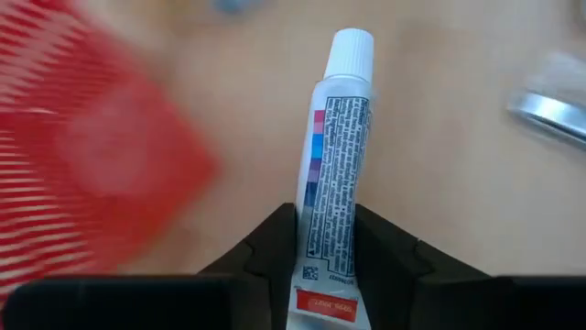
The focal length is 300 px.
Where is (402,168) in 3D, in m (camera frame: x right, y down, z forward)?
(0.054, 0.000, 0.148)

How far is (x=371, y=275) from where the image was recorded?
81 mm

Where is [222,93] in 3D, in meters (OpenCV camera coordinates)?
(-0.043, -0.043, 0.171)

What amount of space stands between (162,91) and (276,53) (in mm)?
72

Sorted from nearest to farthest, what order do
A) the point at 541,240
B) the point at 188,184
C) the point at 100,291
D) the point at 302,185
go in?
1. the point at 100,291
2. the point at 302,185
3. the point at 541,240
4. the point at 188,184

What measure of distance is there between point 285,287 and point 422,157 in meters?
0.100

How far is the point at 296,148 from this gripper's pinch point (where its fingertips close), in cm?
5.9

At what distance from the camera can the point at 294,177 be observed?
0.519 feet

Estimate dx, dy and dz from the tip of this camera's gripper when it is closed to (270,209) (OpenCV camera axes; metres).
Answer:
(-0.023, 0.003, 0.049)

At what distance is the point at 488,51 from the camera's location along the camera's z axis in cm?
14.6

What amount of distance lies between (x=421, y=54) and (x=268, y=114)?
8.6cm

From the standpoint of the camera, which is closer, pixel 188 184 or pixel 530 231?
pixel 530 231

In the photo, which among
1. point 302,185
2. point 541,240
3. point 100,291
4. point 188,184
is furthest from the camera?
point 188,184

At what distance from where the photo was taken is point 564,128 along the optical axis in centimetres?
13.4

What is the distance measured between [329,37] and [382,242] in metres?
0.127

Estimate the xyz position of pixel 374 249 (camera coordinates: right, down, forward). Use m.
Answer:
(0.021, 0.022, 0.078)

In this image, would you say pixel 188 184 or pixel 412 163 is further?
pixel 188 184

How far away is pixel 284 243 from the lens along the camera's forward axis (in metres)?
0.079

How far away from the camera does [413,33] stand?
0.506 feet

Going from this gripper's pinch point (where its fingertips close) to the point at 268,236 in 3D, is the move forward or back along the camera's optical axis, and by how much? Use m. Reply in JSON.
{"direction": "back", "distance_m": 0.031}

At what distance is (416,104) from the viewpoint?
150mm

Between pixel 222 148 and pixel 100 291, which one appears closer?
pixel 100 291

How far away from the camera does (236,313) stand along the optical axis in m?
0.041

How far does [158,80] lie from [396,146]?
5.66 inches

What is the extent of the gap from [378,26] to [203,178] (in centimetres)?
12.7

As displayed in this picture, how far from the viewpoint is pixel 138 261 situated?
16.8cm

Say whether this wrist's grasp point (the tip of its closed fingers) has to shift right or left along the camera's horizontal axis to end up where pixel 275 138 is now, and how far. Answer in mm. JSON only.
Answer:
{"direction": "left", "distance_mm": 21}
